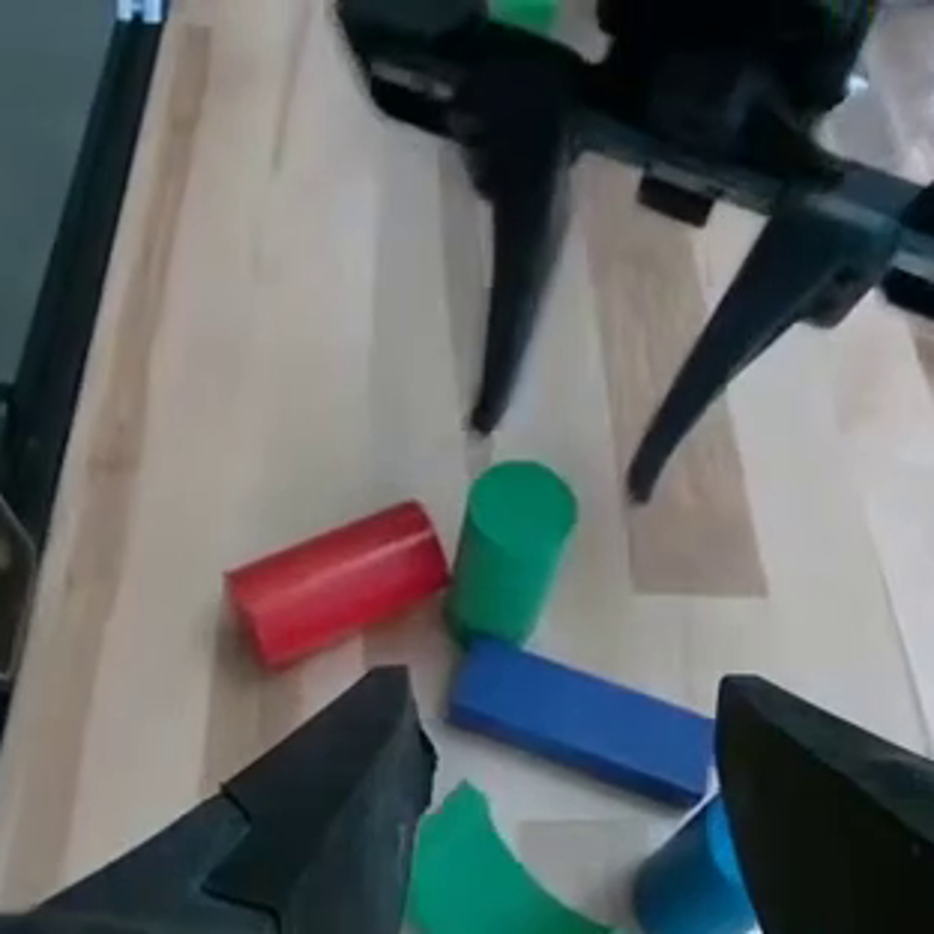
[request] Determine whether the blue cylinder at (707, 878) is down or up from the green cylinder at (513, 549) in the image.
[reply] down
[request] Judging by the photo, is the blue cylinder at (707, 878) more to the left or more to the right than the green arch?
[reply] right
[request] To get to the blue bar, what vertical direction in the photo does the green cylinder at (513, 549) need to move in?
[reply] down
[request] left or right: which way does the green cylinder at (513, 549) go to reach the red cylinder at (333, 579)?
[reply] left
[request] Direction check: does moving the red cylinder at (333, 579) to the blue bar mean going left or right in the image?
[reply] right
